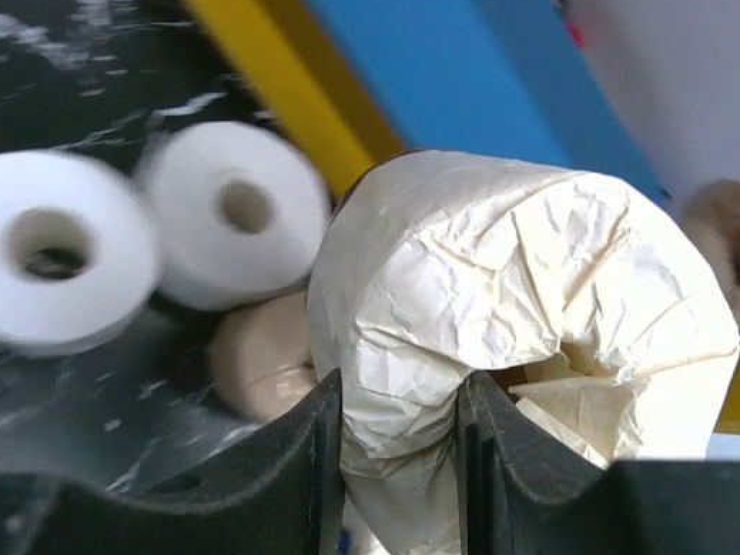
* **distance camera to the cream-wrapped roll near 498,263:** 0.12 m.
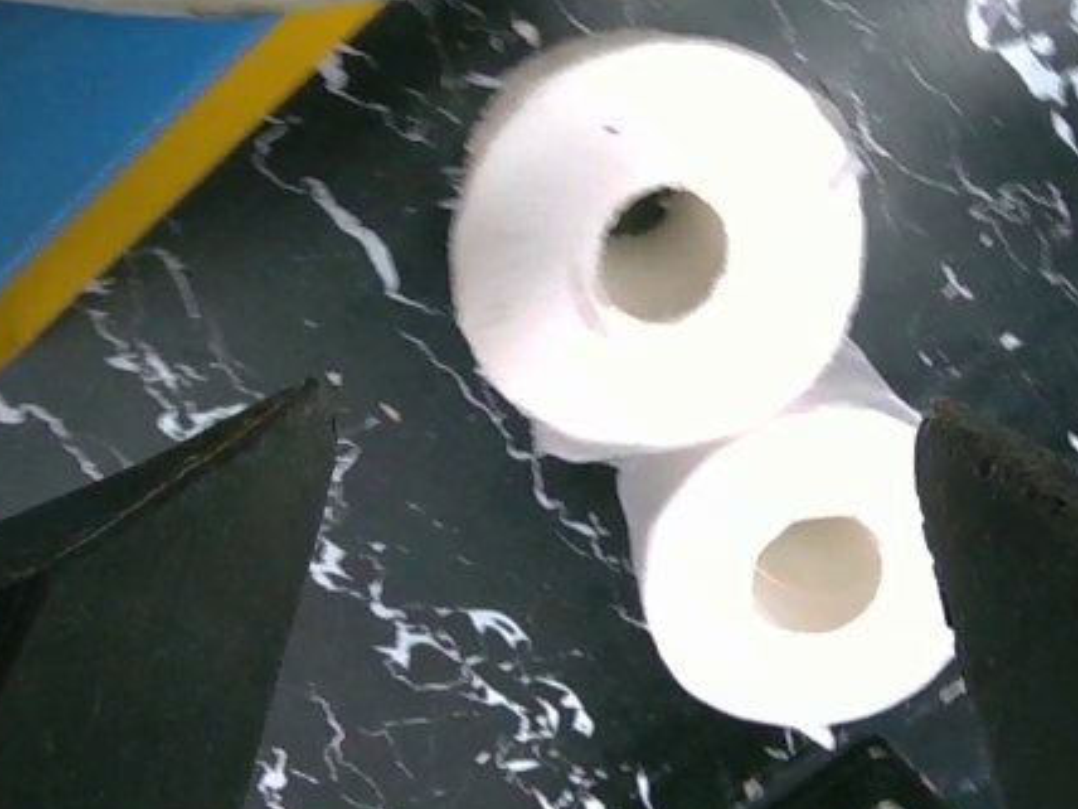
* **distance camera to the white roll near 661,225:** 0.29 m.
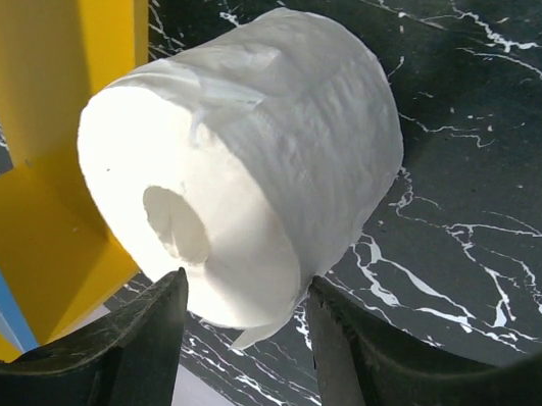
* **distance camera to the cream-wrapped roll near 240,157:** 0.11 m.
